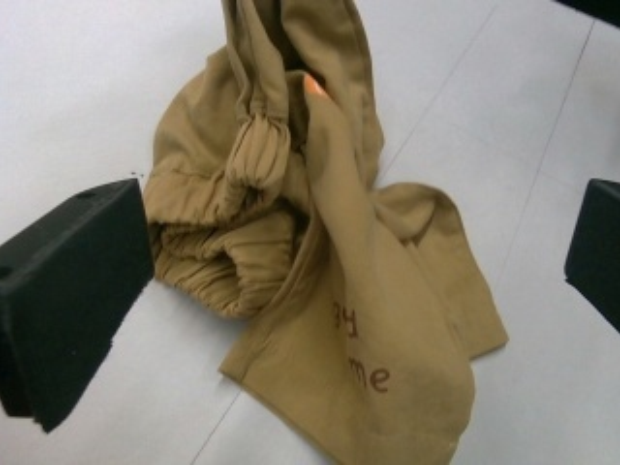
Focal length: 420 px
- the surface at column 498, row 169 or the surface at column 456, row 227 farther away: surface at column 498, row 169
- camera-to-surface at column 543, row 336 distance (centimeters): 22.9
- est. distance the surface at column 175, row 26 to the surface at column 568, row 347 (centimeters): 34.6
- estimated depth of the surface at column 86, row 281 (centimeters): 6.9
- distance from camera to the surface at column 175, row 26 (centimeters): 32.4
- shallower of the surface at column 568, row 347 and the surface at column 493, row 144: surface at column 568, row 347
